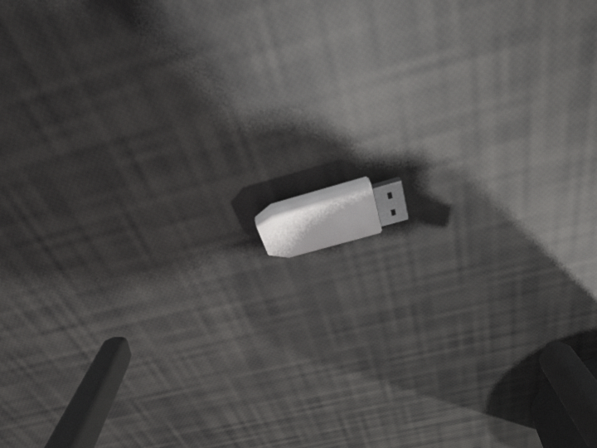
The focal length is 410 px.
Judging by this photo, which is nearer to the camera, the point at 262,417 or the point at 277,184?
the point at 277,184

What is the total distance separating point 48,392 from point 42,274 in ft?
0.21

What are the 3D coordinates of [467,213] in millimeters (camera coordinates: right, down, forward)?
(56, -3, 137)

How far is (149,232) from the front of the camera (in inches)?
5.34

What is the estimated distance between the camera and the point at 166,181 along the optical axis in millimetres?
126

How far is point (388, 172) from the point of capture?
0.420ft

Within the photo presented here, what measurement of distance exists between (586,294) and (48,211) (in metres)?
0.19

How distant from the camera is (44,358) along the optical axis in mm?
164

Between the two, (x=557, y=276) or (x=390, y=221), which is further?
(x=557, y=276)

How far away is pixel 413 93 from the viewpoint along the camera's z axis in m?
0.12

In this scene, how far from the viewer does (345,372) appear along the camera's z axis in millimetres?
176

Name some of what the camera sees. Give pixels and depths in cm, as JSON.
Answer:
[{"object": "plug", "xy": [331, 216], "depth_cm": 12.7}]

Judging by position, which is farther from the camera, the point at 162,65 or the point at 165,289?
the point at 165,289

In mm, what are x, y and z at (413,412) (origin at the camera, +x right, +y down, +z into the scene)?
(53, 87, 192)

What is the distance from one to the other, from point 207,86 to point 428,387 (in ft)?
0.51

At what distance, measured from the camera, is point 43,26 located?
0.10 metres

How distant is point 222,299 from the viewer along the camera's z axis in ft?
0.50

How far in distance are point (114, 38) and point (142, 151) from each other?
3.0cm
